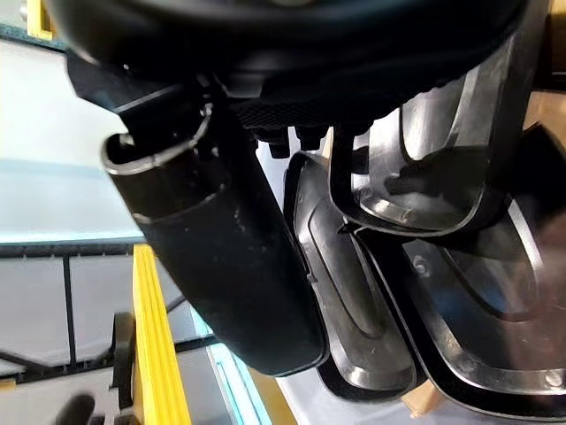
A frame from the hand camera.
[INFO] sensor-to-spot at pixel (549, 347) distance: 16.7 centimetres.
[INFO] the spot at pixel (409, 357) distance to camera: 23.4 centimetres.
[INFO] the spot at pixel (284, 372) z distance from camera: 8.9 centimetres.
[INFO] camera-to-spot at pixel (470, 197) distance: 17.8 centimetres.
